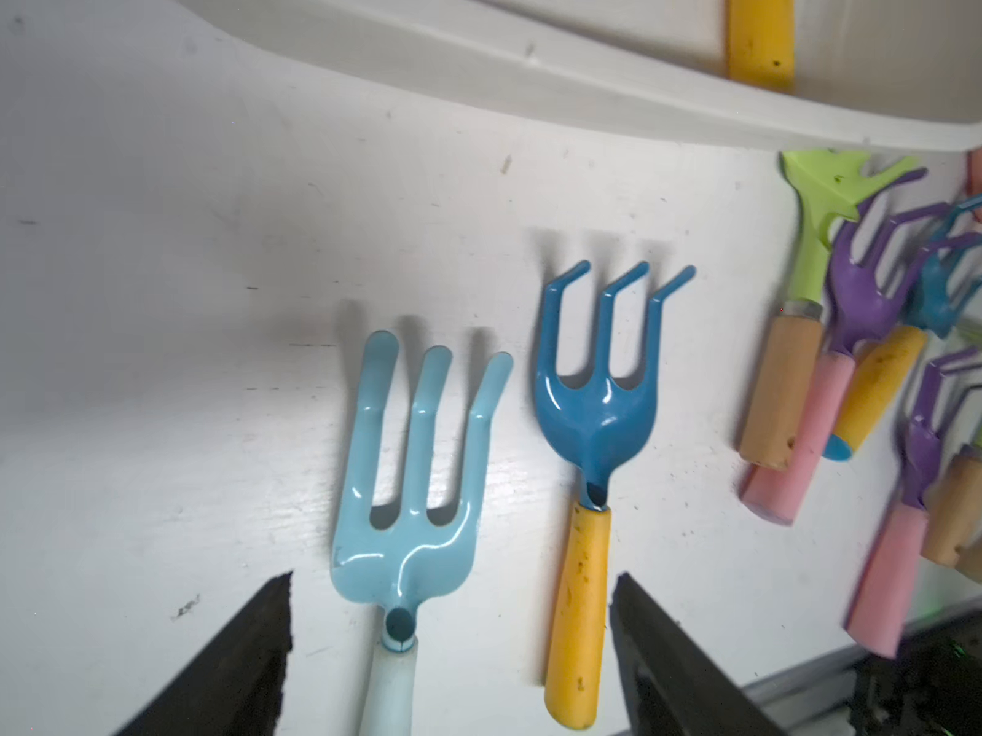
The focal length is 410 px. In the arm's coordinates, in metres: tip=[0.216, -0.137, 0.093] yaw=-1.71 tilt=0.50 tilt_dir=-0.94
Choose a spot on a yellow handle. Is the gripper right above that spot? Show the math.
Yellow handle: at (882, 371)
Where the gripper would land: (378, 464)
Error right in the picture: about 0.315 m
Error up in the picture: about 0.022 m
Picture right, in the arm's axes = (cos(yaw), sin(yaw)) = (cos(-1.71), sin(-1.71)) = (-0.139, -0.990)
Picture up, in the arm's axes = (-sin(yaw), cos(yaw)) = (0.990, -0.139)
Move = error right * picture right + error up * picture up = 0.315 * (-0.139, -0.990) + 0.022 * (0.990, -0.139) = (-0.022, -0.315) m
New position = tip + move = (0.216, -0.137) + (-0.022, -0.315) = (0.194, -0.452) m
Distance to move = sqrt((-0.022)^2 + (-0.315)^2) = 0.316 m
Lined up (within 0.02 m)? 0.316 >= 0.02, so no
